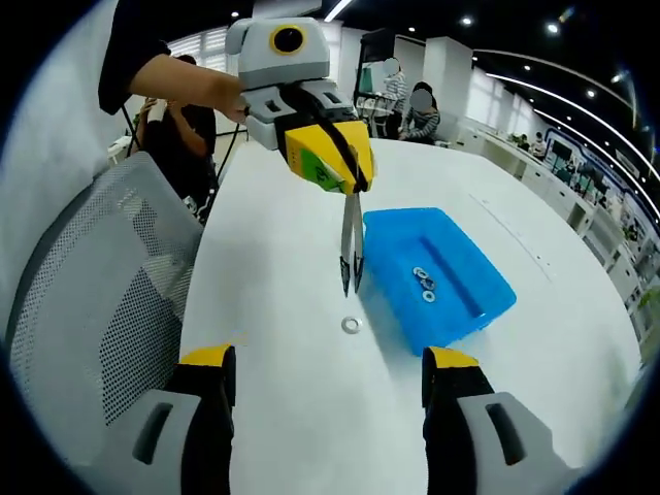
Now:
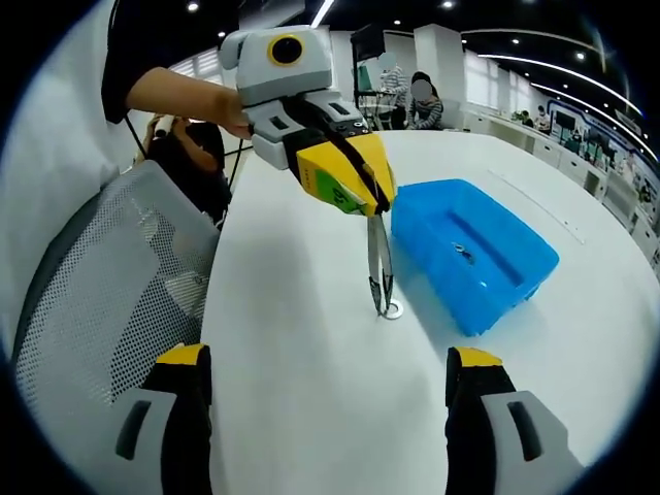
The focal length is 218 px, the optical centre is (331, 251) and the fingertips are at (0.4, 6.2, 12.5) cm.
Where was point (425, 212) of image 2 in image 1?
[395, 238]
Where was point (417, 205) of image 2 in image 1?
[387, 231]
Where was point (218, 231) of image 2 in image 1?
[201, 227]
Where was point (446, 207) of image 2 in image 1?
[417, 234]
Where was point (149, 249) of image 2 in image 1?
[136, 241]
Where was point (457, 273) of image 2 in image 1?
[416, 299]
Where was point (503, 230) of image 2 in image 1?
[468, 263]
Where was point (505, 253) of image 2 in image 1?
[467, 284]
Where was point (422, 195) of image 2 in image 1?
[394, 221]
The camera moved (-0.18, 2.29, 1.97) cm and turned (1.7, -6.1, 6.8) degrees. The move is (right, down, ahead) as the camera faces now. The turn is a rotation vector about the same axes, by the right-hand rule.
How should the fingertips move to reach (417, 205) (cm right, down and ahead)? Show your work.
Match in image 1: (387, 231)
Lens distortion: too large to triangulate
Depth by eye ≈ 23.6 cm
Right of the camera ≈ 9.9 cm
Down from the camera ≈ -5.3 cm
From the fingertips = (right, down, depth) - fingertips = (9.9, -5.3, 23.6) - (0.4, 6.2, 12.5) = (9.5, -11.5, 11.1) cm
Between the fingers? no
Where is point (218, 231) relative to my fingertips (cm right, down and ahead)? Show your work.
Match in image 1: (201, 227)
Lens distortion: too large to triangulate
Depth by eye ≈ 29.1 cm
Right of the camera ≈ -16.8 cm
Down from the camera ≈ -2.9 cm
From the fingertips = (right, down, depth) - fingertips = (-16.8, -2.9, 29.1) - (0.4, 6.2, 12.5) = (-17.2, -9.1, 16.6) cm
Between the fingers? no
